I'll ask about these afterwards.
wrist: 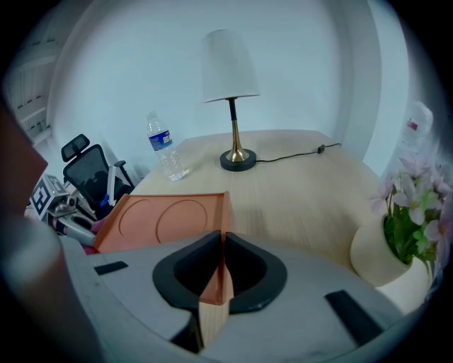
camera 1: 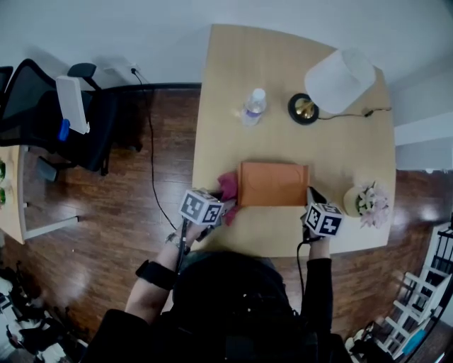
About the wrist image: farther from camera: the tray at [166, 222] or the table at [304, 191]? table
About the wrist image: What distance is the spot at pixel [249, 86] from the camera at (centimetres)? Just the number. 19.5
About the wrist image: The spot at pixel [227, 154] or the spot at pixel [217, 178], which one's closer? spot at pixel [217, 178]
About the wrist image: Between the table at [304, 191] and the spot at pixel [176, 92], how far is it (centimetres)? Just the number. 88.5
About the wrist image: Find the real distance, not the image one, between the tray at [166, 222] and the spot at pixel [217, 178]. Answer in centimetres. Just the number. 20.8
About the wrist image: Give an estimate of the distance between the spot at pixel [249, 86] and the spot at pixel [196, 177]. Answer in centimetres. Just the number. 29.8
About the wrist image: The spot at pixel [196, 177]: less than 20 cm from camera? No.
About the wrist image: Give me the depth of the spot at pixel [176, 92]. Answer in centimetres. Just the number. 57.2
